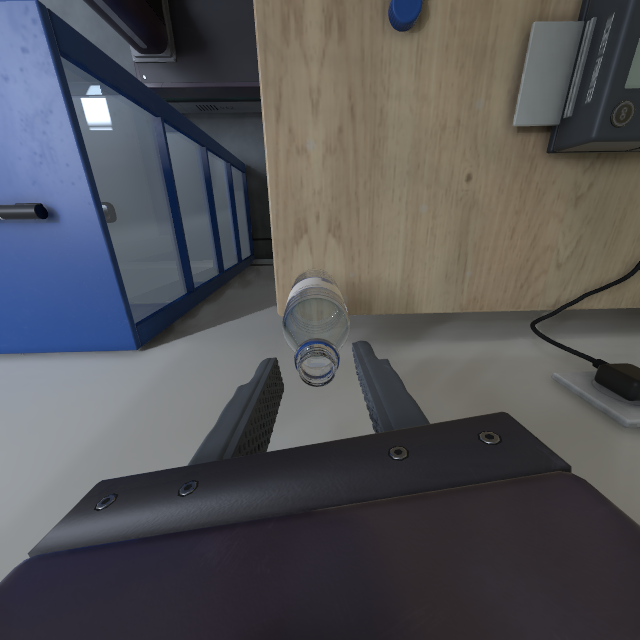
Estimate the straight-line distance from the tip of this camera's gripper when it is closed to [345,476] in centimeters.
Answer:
12.4

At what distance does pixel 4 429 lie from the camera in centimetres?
26.0

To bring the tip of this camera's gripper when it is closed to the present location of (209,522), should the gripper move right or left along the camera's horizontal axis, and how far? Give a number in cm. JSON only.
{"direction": "left", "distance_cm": 2.0}

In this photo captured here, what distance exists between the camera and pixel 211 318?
0.54 meters

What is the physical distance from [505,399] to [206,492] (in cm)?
32.0

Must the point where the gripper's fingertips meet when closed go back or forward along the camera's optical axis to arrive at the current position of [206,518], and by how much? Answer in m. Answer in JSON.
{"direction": "back", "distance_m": 0.128}

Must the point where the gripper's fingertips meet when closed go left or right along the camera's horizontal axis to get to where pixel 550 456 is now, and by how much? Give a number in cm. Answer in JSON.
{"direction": "right", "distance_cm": 4.7}

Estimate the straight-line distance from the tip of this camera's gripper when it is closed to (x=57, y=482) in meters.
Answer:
0.22

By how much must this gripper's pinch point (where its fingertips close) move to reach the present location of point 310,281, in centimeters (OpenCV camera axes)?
(-0.8, -7.2, 10.4)

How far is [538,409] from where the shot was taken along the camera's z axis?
27.2 centimetres

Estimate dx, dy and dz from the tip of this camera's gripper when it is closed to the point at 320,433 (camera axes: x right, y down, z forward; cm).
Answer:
(0.2, 7.2, 6.4)

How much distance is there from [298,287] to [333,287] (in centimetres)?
3.7

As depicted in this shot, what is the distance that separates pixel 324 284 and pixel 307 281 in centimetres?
2.2

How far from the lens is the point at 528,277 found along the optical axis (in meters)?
0.38

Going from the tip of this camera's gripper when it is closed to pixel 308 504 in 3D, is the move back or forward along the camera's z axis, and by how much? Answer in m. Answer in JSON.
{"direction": "back", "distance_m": 0.129}

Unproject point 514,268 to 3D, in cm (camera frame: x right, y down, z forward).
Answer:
(26.9, -7.1, 37.5)

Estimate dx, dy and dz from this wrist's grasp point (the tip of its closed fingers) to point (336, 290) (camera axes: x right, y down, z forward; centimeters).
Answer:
(1.9, -6.2, 10.1)

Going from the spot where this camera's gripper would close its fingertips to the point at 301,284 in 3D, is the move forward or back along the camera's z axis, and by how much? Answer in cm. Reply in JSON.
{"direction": "forward", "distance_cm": 10.5}

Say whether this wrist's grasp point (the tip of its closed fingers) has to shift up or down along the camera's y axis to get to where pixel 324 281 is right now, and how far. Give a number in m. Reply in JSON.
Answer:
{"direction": "up", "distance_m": 0.073}

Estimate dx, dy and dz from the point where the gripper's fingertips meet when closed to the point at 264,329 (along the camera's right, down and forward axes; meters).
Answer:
(-0.097, -0.014, 0.299)
